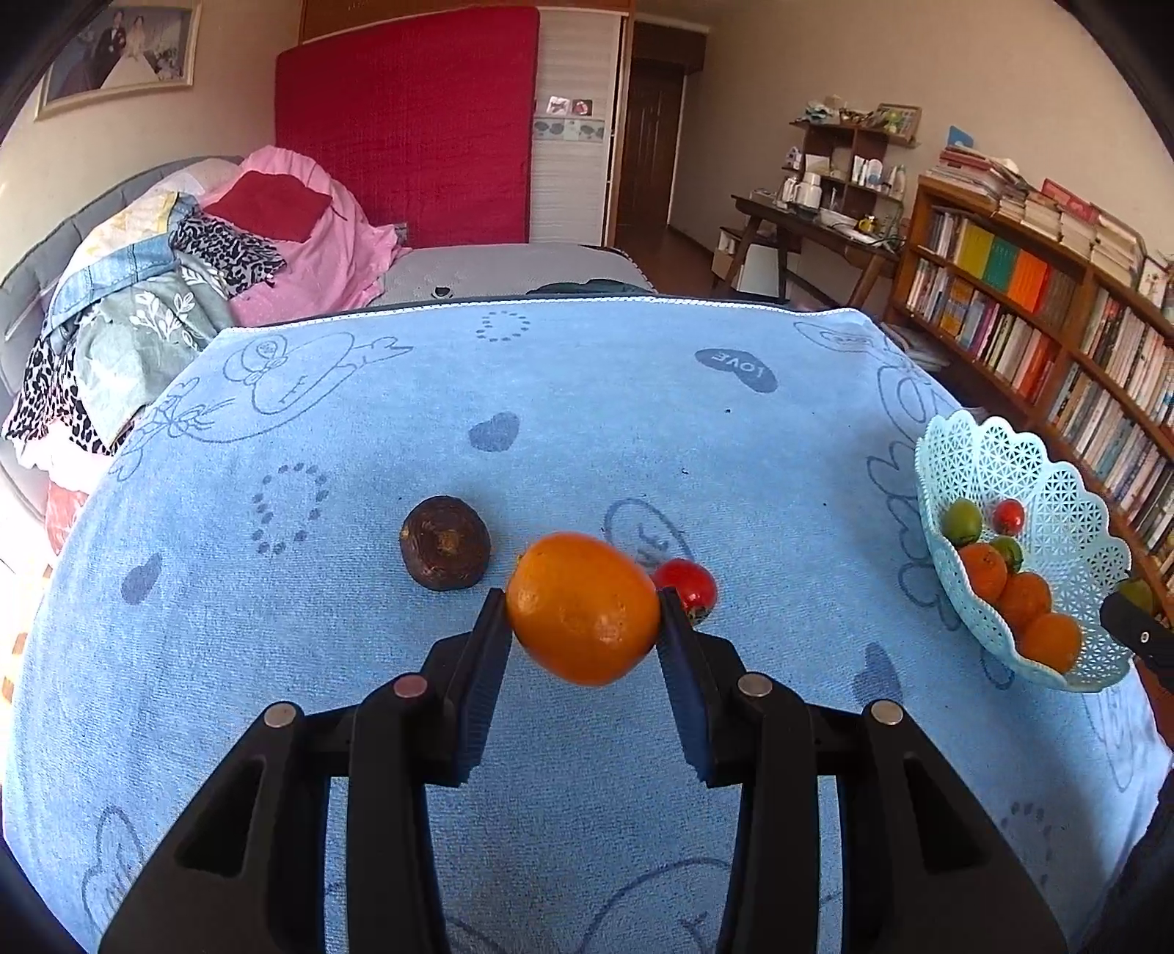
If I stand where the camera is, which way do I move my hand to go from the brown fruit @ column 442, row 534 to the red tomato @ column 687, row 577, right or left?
right
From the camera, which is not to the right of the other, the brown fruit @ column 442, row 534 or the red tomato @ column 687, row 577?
the brown fruit
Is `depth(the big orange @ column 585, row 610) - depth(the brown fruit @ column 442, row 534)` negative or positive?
negative
